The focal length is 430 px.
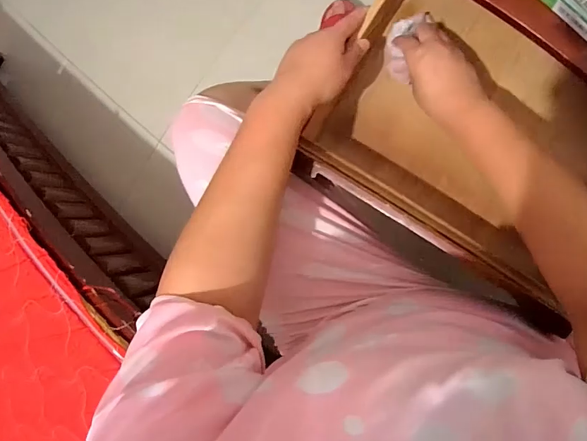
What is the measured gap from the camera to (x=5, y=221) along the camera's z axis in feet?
2.07

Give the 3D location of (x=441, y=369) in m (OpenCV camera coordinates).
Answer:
(0.094, 0.097, 0.257)

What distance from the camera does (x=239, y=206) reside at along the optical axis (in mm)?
368

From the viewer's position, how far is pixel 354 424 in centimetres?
23.0

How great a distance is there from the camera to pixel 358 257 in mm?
468

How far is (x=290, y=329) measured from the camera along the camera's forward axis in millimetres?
496

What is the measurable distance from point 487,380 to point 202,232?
0.832ft

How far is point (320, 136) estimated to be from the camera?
509mm

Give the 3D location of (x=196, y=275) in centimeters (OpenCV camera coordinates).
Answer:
(-8.2, 4.5, 35.8)

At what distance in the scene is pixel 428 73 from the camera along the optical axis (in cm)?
40.0

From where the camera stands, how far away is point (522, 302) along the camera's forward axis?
0.41 meters

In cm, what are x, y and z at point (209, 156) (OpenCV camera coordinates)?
(-9.3, -7.0, 46.8)

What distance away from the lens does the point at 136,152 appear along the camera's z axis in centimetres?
95.8
